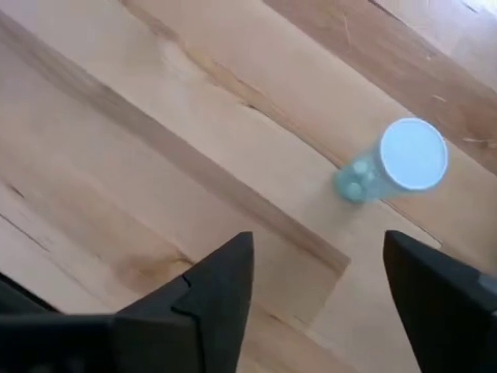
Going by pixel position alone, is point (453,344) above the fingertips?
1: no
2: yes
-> 1
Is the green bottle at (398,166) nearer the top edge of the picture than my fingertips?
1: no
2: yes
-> 2
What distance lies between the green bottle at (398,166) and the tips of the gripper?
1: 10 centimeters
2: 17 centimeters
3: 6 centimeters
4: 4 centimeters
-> 4
